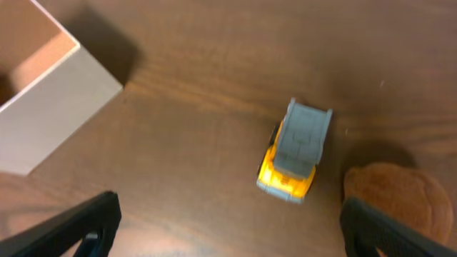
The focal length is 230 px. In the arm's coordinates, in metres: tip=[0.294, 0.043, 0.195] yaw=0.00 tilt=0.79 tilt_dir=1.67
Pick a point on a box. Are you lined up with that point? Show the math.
Box: at (58, 86)
Where the gripper would land, going straight down: (243, 214)
Offset right in the picture ≈ -0.219 m
Offset up in the picture ≈ 0.142 m
Picture right, in the arm's axes = (cos(yaw), sin(yaw)) = (cos(0.00), sin(0.00)) = (1.000, 0.000)
Picture up, in the arm's axes = (-sin(yaw), cos(yaw)) = (0.000, 1.000)
Move = offset right · picture right + offset up · picture up = -0.219 · (1.000, 0.000) + 0.142 · (0.000, 1.000) = (-0.219, 0.142) m
Target = tip + move = (0.294, 0.043) + (-0.219, 0.142) = (0.075, 0.185) m
Length of the move = √((-0.219)² + 0.142²) = 0.261 m
Lined up (within 0.02 m)? 0.261 ≥ 0.02, so no
